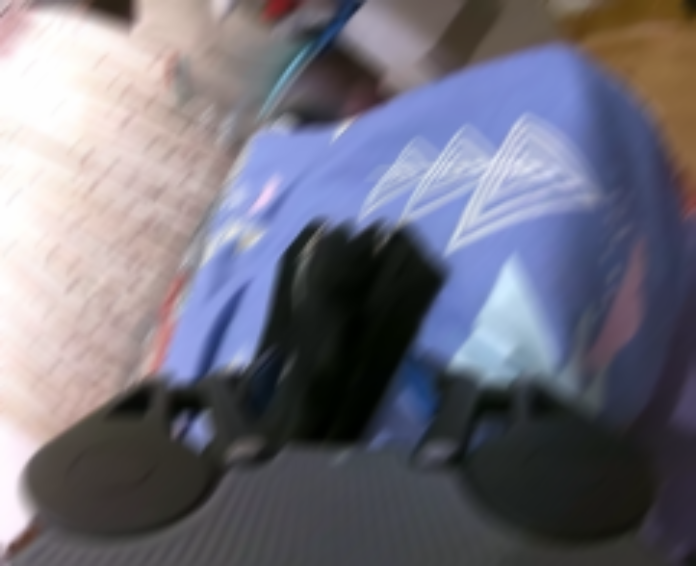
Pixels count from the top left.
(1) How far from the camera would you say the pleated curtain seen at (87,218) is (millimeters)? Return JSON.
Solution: {"result_mm": 1144}
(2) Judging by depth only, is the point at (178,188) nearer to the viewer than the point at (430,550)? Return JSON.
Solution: {"result": false}
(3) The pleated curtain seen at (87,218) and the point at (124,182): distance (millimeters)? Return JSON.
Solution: {"result_mm": 251}
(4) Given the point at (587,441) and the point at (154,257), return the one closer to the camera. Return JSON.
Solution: {"result": "point at (587,441)"}
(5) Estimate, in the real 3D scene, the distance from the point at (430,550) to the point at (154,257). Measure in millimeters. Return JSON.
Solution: {"result_mm": 1561}
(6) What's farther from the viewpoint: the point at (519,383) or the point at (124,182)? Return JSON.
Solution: {"result": "point at (124,182)"}
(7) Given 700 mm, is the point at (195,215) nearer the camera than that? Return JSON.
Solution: {"result": false}
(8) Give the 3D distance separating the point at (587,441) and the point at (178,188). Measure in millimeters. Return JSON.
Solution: {"result_mm": 1547}
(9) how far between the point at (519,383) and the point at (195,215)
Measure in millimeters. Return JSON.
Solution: {"result_mm": 1505}
